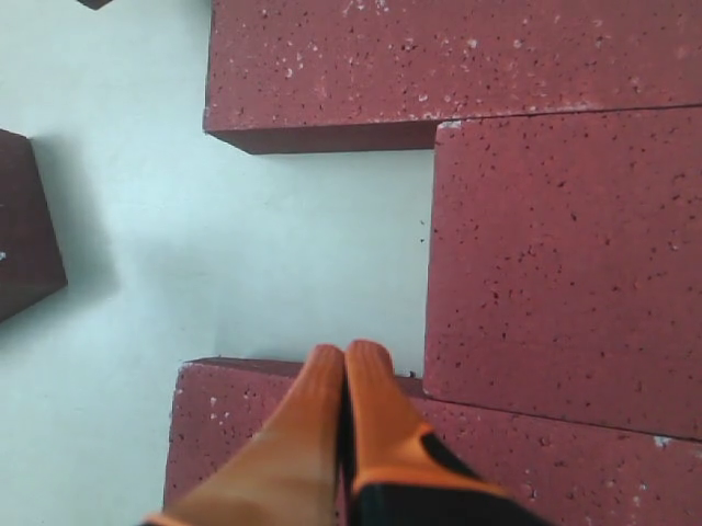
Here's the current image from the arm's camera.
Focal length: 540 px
distance camera to pixel (517, 15) (millimeters) = 234
distance camera to pixel (460, 178) (millimeters) = 229
distance camera to pixel (188, 399) (millimeters) = 268
distance camera to pixel (647, 84) (millimeters) = 211
distance camera to pixel (349, 426) (millimeters) = 95
distance camera to pixel (271, 119) (millimeters) = 275
pixel (398, 484) depth (millimeters) = 67
Distance (pixel (188, 399), pixel (271, 119)) (millimeters) = 146
